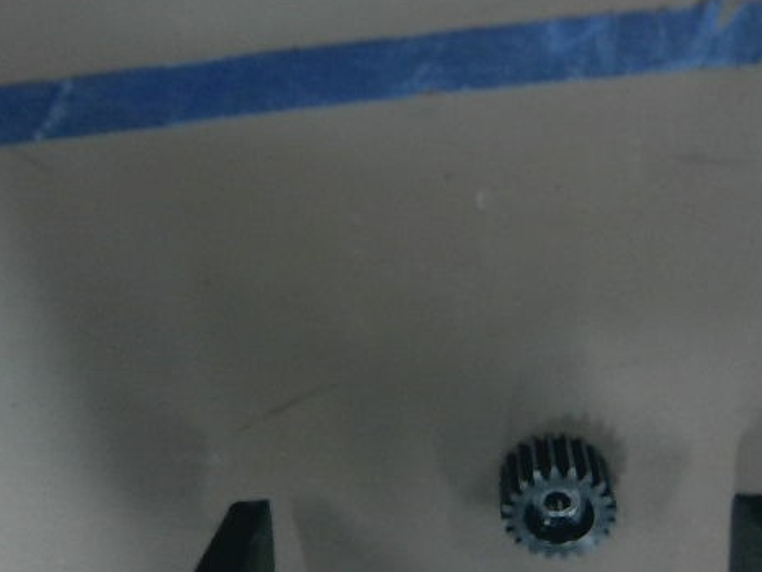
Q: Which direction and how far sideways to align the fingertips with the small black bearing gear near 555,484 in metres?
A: Right: 0.010 m
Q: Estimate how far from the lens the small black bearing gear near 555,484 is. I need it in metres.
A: Roughly 0.142 m
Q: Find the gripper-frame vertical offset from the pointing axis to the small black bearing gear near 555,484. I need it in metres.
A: Up: 0.014 m
